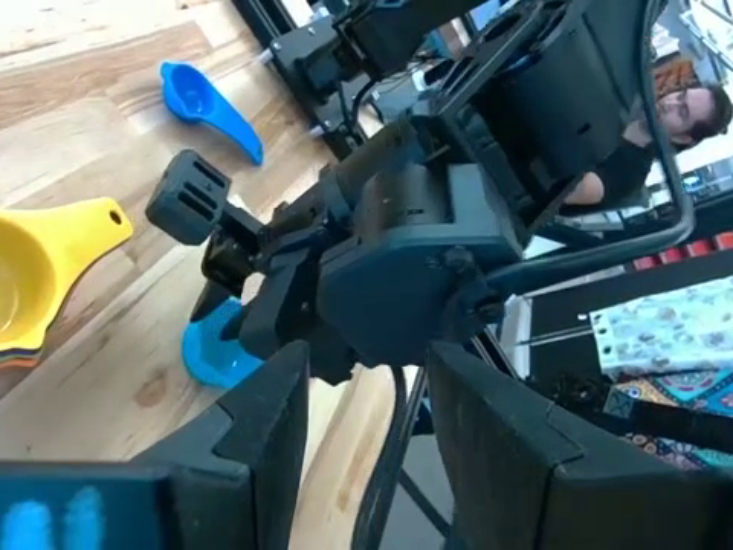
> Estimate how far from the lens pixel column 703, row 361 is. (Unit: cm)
270.1 centimeters
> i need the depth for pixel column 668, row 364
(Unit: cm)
280.8 centimeters
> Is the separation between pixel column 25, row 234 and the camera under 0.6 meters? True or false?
true
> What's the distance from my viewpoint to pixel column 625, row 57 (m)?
0.228 meters
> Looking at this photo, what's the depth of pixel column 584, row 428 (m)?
0.070 meters
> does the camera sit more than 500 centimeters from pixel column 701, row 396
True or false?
false
